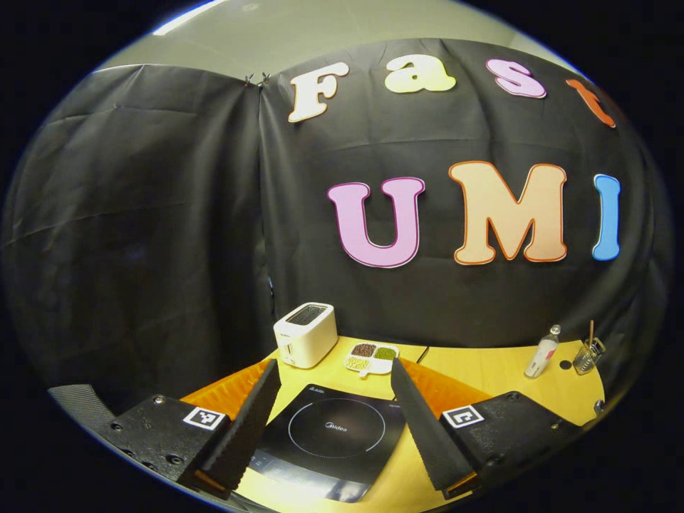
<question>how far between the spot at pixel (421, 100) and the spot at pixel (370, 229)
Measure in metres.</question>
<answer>about 0.530 metres</answer>
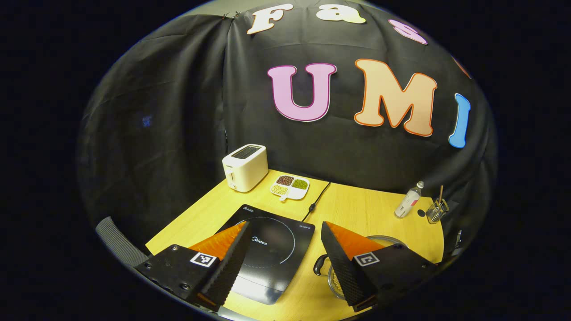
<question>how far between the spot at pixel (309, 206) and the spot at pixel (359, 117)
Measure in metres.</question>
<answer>about 0.452 metres</answer>
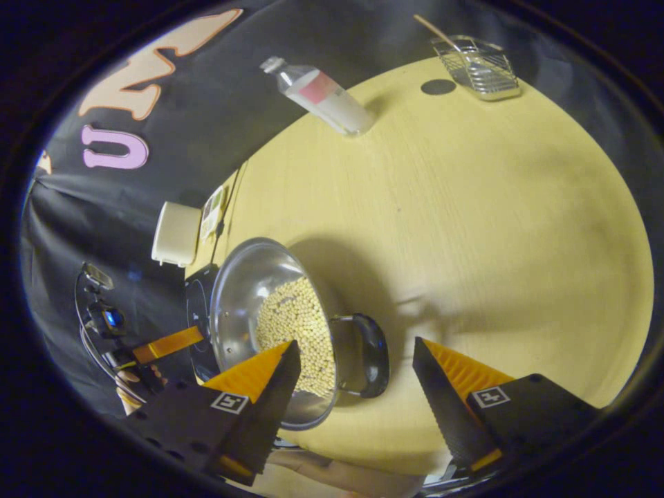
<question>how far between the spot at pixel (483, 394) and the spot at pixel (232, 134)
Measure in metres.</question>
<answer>about 0.628 metres</answer>
